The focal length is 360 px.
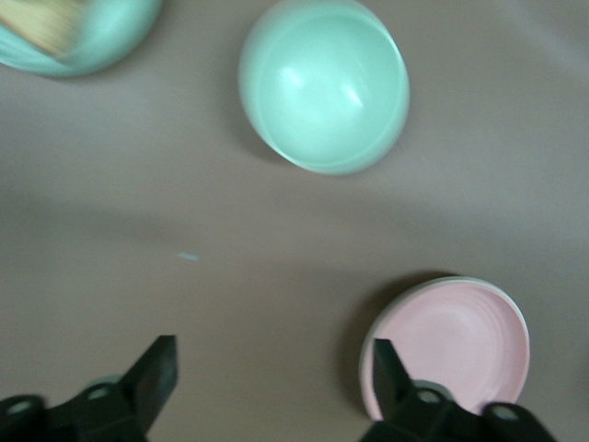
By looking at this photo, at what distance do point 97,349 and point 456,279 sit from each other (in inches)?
15.37

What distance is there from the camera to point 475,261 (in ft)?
1.333

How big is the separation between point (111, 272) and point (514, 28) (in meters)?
0.480

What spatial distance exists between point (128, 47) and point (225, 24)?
90mm

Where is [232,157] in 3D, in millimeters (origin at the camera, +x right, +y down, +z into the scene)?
(-64, -67, 353)

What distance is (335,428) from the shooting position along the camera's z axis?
428 mm

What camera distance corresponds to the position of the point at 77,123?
330mm

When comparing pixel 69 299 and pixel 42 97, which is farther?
pixel 69 299

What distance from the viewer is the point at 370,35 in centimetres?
31.3

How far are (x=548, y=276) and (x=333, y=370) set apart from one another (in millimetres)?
280

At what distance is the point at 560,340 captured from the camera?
44.1 centimetres

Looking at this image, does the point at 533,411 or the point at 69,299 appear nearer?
the point at 69,299

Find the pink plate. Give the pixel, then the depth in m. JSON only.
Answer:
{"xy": [460, 343], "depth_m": 0.407}

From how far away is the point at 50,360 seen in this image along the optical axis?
0.370 m

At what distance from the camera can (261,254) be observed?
14.79 inches

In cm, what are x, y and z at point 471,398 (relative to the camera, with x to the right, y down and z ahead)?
(20.7, 20.6, 42.0)

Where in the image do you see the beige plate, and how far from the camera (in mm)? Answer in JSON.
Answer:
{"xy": [363, 368], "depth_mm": 387}

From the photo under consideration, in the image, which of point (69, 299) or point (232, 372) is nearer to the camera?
point (69, 299)

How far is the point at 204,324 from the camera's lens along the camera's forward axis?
38.3cm
